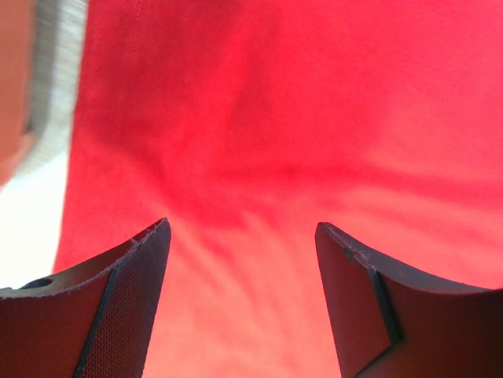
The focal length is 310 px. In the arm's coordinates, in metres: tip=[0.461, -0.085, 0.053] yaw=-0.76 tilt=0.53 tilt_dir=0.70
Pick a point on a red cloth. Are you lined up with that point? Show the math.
Red cloth: pixel (250, 122)
Where the gripper would land: (242, 203)
Error right in the image ≈ 0.005 m
Error up in the image ≈ 0.047 m
Image right, in the arm's axes = (cos(yaw), sin(yaw)) = (cos(-0.76), sin(-0.76)) = (0.725, -0.689)
Image up, in the arm's axes = (-sin(yaw), cos(yaw)) = (0.689, 0.725)
Move = error right × image right + error up × image up = 0.005 × (0.725, -0.689) + 0.047 × (0.689, 0.725) = (0.036, 0.031) m
Goal = tip + move = (0.461, -0.085) + (0.036, 0.031) = (0.497, -0.054) m
Distance to move = √(0.036² + 0.031²) = 0.048 m
Lined up (within 0.02 m)? 0.048 ≥ 0.02, so no
